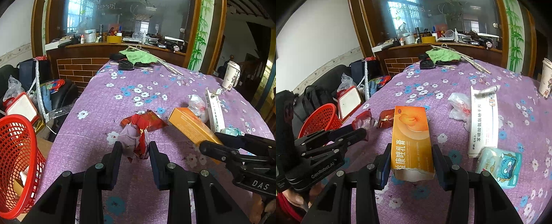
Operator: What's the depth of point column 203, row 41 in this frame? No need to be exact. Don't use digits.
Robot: seventy-four centimetres
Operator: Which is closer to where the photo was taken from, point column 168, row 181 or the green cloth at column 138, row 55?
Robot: point column 168, row 181
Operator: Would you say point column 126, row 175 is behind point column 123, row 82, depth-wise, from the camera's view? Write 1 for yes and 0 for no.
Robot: 0
